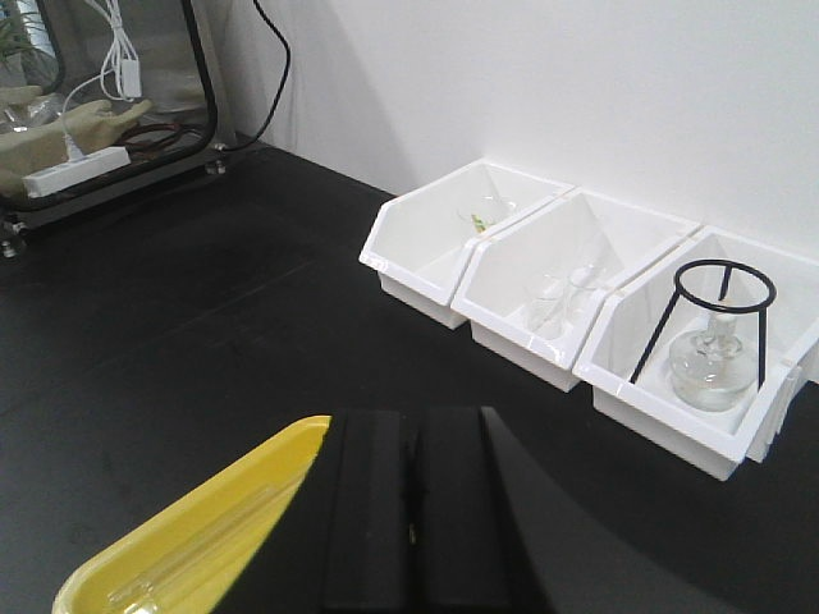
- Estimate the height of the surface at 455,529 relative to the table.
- ~39.3 cm
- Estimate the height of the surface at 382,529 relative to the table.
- ~39.6 cm
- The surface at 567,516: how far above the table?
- ~39.5 cm
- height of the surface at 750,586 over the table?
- ~0.0 cm
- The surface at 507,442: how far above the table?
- ~38.8 cm
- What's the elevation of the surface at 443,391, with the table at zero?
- ~0.0 cm
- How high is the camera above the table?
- ~46.6 cm
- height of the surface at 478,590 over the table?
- ~39.6 cm
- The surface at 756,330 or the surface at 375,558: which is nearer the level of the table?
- the surface at 756,330
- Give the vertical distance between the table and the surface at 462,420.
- ~38.6 cm
